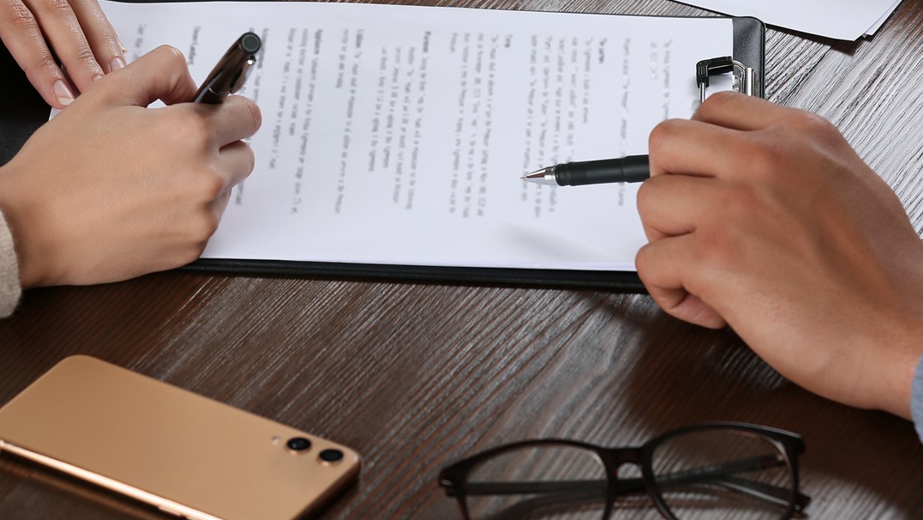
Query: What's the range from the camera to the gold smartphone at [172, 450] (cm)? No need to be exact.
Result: Maybe 80 cm.
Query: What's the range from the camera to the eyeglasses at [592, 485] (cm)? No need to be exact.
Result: Maybe 79 cm.
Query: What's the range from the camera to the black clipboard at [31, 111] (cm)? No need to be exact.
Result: Maybe 95 cm.
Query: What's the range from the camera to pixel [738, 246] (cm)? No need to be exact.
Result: Maybe 84 cm.
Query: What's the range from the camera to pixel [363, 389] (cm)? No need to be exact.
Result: Maybe 83 cm.
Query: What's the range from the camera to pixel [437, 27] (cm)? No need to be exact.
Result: Maybe 98 cm.
